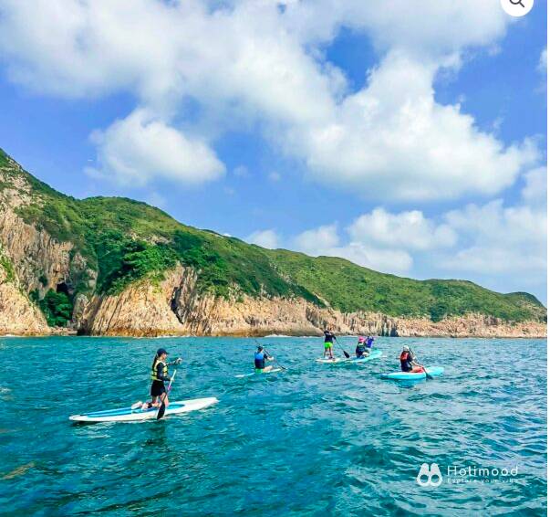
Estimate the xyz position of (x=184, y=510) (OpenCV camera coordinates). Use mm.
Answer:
(-1922, 5348, 8992)

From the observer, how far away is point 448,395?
78.6ft

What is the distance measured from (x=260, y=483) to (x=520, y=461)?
7931 millimetres

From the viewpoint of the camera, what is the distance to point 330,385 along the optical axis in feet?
89.4

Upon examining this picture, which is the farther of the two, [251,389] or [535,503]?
[251,389]

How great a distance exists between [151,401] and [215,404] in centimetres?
361

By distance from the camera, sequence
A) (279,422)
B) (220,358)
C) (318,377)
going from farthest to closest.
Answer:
(220,358), (318,377), (279,422)

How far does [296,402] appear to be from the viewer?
833 inches

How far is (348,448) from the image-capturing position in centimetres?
1374

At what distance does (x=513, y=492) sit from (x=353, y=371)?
25.2 metres

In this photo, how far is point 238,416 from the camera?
18.2m

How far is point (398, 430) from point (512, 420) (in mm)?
5900

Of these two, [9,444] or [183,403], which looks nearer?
[9,444]

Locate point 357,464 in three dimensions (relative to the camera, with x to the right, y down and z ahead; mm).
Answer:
(2376, 5952, 12227)

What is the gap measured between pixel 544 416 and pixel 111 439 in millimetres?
18273

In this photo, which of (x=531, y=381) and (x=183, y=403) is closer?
(x=183, y=403)

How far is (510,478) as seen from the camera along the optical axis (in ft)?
37.0

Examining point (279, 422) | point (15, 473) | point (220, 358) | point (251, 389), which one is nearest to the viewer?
point (15, 473)

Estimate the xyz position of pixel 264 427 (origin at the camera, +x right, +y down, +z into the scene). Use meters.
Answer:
(-0.38, 6.40, 15.99)

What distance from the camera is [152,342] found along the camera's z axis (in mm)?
76938

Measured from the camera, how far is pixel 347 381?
95.2ft

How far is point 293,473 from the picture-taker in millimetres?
11359

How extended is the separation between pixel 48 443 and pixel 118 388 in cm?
1181
